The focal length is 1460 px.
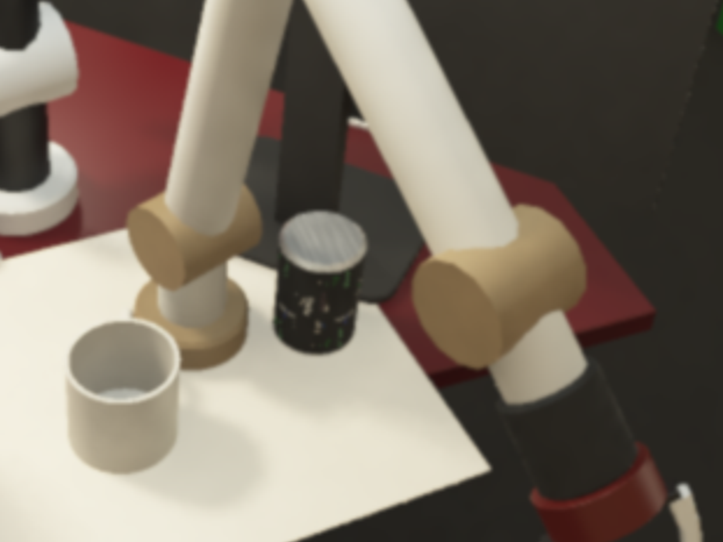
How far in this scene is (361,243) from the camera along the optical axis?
1.233 meters

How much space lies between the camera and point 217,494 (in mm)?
1168

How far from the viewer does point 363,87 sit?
0.906 m

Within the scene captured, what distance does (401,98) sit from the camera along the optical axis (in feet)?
2.947

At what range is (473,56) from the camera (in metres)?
1.216

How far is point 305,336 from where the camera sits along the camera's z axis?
126.4 cm

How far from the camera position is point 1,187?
134.4 centimetres

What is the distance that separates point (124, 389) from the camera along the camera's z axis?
123.1cm

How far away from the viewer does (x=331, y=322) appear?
4.113ft
